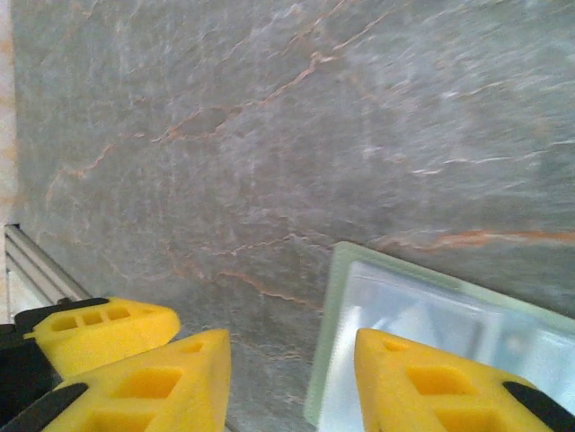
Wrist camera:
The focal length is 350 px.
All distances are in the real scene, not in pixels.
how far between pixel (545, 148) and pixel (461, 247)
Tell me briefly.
approx 1.8 inches
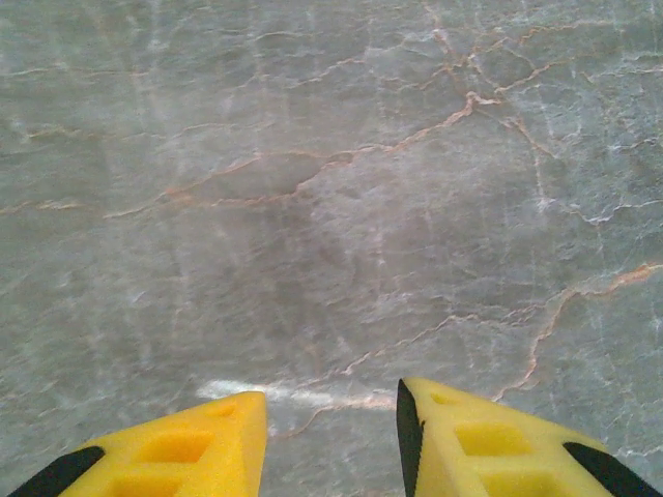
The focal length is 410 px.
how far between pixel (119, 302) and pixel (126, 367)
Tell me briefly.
approx 1.0 inches
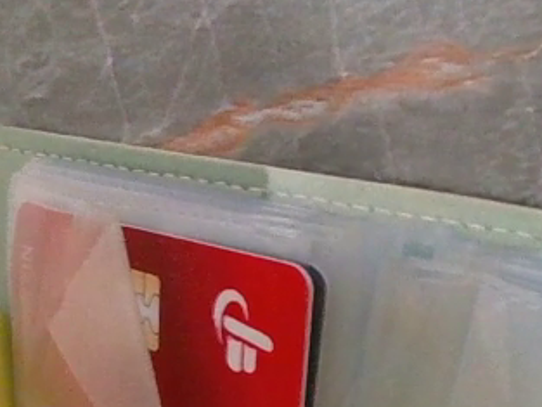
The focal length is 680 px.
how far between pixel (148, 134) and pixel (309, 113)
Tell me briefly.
approx 1.1 inches
